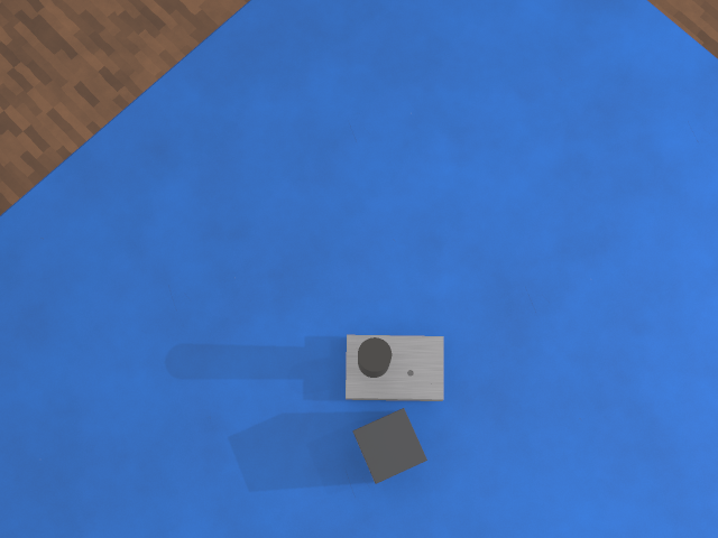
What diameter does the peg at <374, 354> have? roughly 22 millimetres
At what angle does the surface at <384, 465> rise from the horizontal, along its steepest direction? roughly 0°
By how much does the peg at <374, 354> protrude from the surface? roughly 41 millimetres
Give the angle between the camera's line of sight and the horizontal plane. roughly 77°
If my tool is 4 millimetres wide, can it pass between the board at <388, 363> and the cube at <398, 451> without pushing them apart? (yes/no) yes
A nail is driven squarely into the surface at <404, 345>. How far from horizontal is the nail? roughly 90°
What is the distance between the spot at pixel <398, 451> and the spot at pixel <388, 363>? roughly 57 millimetres
